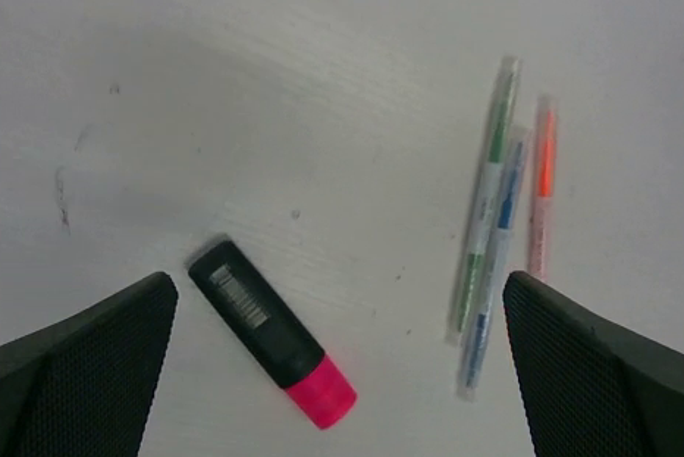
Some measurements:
[request] How far are the pincers' tips from the orange highlighter at x=548, y=115? No need to be exact. Spell it out.
[reply] twenty centimetres
[request] Does aligning the hand with the green pen at x=508, y=77 involve moving right?
[reply] yep
[request] From the camera, how far is the blue pen at x=476, y=341? No need to be exact. Spell it out.
[reply] thirty-one centimetres
[request] Give the along-axis distance from the fingertip plane to the green pen at x=508, y=77. No need to be exact. Spell it out.
[reply] sixteen centimetres
